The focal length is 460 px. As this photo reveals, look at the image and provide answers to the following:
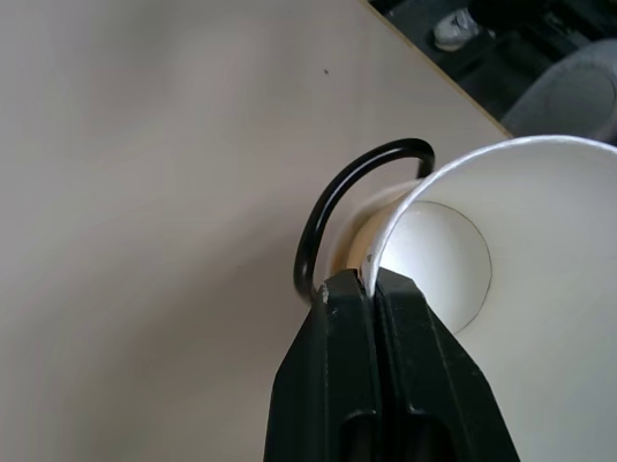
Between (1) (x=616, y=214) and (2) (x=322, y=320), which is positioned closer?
(2) (x=322, y=320)

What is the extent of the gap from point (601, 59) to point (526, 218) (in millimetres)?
363

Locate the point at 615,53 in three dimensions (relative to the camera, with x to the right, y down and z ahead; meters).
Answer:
(0.272, -0.158, 0.403)

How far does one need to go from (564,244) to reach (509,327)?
1.47 inches

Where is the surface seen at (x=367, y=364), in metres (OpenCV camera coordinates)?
(0.008, 0.019, 0.063)

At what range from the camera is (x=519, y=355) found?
141mm

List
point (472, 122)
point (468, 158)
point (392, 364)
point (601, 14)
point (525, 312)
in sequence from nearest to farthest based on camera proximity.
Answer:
point (392, 364) < point (468, 158) < point (525, 312) < point (472, 122) < point (601, 14)

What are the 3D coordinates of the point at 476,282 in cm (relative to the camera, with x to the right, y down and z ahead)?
(6.0, 1.9, 16.2)

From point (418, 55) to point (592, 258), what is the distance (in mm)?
226

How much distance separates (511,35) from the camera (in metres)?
1.018

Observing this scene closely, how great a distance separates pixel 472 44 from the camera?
3.372 feet

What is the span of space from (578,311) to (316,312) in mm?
91

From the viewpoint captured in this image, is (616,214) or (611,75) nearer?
(616,214)

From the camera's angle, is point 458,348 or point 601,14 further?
point 601,14

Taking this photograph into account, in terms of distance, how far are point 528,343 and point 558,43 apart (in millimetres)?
1083

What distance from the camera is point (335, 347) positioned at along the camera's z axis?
2.57 inches

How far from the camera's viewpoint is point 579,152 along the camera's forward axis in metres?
0.089

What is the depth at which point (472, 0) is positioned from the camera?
1.036m

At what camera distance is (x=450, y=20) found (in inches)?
40.52

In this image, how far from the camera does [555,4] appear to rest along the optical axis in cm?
102.0

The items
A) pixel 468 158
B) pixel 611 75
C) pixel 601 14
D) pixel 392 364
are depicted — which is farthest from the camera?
pixel 601 14

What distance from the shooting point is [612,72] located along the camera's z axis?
39.7 cm

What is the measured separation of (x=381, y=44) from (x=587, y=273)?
9.33 inches
